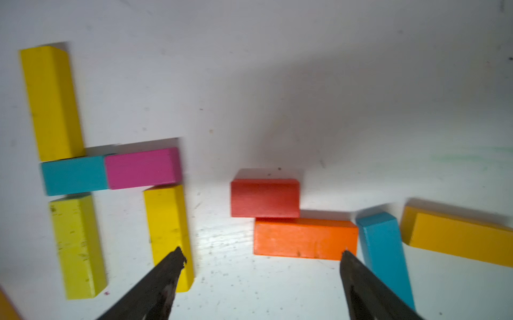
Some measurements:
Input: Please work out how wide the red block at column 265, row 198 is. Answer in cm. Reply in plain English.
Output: The true width of the red block at column 265, row 198 is 3.2 centimetres.
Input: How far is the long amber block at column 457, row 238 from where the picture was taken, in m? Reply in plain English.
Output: The distance between the lens and the long amber block at column 457, row 238 is 0.151 metres.
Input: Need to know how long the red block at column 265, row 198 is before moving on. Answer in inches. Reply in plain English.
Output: The physical length of the red block at column 265, row 198 comes to roughly 2.3 inches.
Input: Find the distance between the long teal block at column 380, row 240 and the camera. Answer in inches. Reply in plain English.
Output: Seen from the camera, the long teal block at column 380, row 240 lies at a depth of 6.1 inches.
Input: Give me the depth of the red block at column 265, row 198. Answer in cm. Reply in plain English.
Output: The distance between the lens and the red block at column 265, row 198 is 15.5 centimetres.
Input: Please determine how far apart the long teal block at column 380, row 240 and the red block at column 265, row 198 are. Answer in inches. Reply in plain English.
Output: The distance of the long teal block at column 380, row 240 from the red block at column 265, row 198 is about 4.1 inches.
